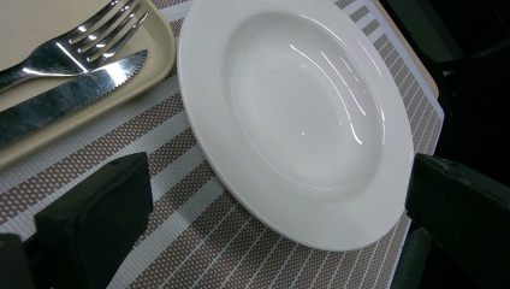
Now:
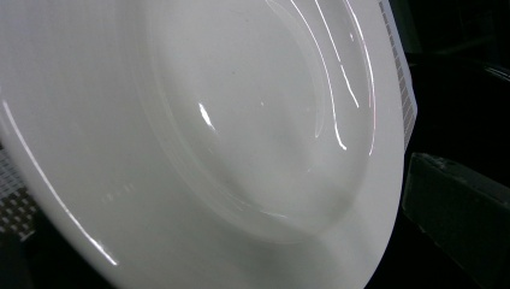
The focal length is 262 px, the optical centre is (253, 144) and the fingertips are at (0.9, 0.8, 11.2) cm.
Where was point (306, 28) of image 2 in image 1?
[324, 76]
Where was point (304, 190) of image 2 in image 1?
[334, 173]
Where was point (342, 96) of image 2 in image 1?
[353, 110]
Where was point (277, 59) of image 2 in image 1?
[304, 96]
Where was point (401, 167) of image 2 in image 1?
[410, 158]
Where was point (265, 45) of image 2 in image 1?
[295, 90]
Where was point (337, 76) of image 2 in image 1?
[348, 98]
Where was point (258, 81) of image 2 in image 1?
[292, 111]
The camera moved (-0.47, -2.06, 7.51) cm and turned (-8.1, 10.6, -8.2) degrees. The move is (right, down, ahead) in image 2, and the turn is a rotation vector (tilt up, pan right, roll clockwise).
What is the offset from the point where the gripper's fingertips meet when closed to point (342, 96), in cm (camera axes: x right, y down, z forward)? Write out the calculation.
In image 1: (353, 110)
Lens distortion: small
Without the rotation = (353, 110) rotated by (8.1, -10.6, 8.2) degrees = (309, 85)
Parallax in x = 309 - 342 = -33 px
Pixels from centre = 309 - 253 = 56 px
Depth = (focal length · move right - pixels from centre · move ahead) / parallax = (262 · (-0.47) - 56 · 7.51) / (-33) = (-123.14 - 420.56) / (-33) = -543.7 / (-33) = 16.5 cm
Right of the camera = (x - centre x) · depth / focal length = (342 - 253) · 16.5 / 262 = 5.6 cm
Down from the camera = (y - centre y) · depth / focal length = (96 - 144) · 16.5 / 262 = -3.0 cm
From the fingertips = (right, down, depth) - fingertips = (5.6, -3.0, 16.5) - (0.9, 0.8, 11.2) = (4.7, -3.8, 5.3) cm
If I closed now, would that point be between the fingertips? no
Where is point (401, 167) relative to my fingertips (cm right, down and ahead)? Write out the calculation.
In image 1: (410, 158)
Lens distortion: small
Without the rotation = (410, 158) rotated by (8.1, -10.6, 8.2) degrees = (349, 138)
Parallax in x = 349 - 401 = -52 px
Pixels from centre = 349 - 253 = 96 px
Depth = (focal length · move right - pixels from centre · move ahead) / parallax = (262 · (-0.47) - 96 · 7.51) / (-52) = (-123.14 - 720.96) / (-52) = -844.1 / (-52) = 16.2 cm
Right of the camera = (x - centre x) · depth / focal length = (401 - 253) · 16.2 / 262 = 9.2 cm
Down from the camera = (y - centre y) · depth / focal length = (167 - 144) · 16.2 / 262 = 1.4 cm
From the fingertips = (right, down, depth) - fingertips = (9.2, 1.4, 16.2) - (0.9, 0.8, 11.2) = (8.3, 0.6, 5.0) cm
If I closed now, would that point be between the fingertips? no
